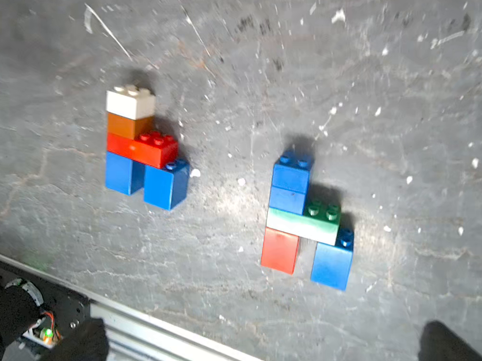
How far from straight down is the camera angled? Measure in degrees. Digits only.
29

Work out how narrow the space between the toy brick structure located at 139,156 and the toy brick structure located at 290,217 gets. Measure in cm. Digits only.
9.0

